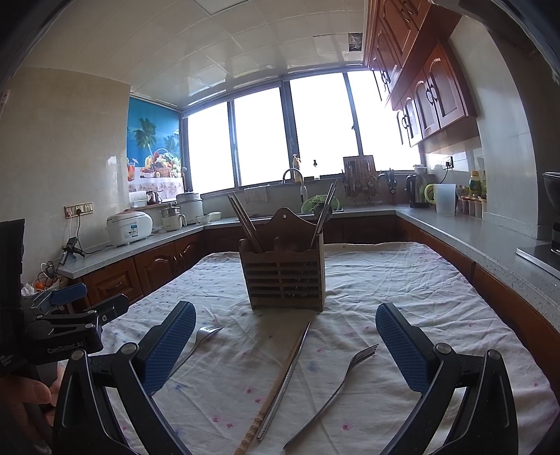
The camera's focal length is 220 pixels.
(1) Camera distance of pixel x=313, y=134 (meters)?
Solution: 1.992 m
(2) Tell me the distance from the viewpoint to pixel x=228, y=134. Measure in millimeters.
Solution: 2212 mm
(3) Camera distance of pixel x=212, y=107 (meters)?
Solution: 2.181 m
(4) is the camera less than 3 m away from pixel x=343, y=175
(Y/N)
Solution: Y
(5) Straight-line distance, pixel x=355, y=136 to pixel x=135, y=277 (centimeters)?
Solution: 216.6 cm
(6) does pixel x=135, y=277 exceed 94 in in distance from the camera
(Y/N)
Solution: N
